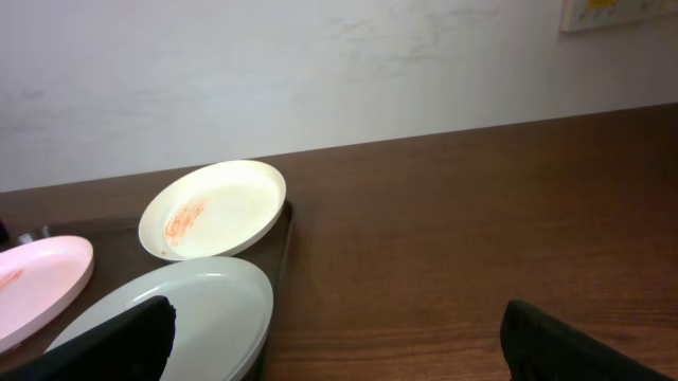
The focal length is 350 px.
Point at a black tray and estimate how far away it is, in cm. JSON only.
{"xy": [123, 260], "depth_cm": 41.2}
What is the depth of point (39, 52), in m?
0.545
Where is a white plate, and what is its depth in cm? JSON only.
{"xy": [213, 212], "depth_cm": 45.6}
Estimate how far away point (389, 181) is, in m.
0.481
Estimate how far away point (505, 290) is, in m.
0.292
